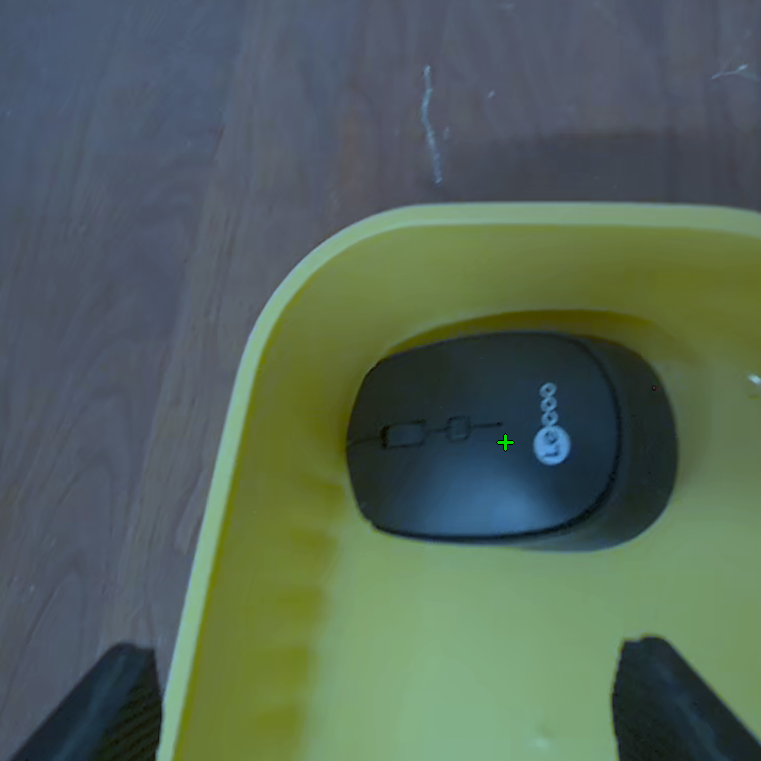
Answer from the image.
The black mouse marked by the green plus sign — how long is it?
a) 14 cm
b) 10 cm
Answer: b
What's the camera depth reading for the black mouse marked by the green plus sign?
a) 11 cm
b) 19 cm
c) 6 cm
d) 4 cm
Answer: b
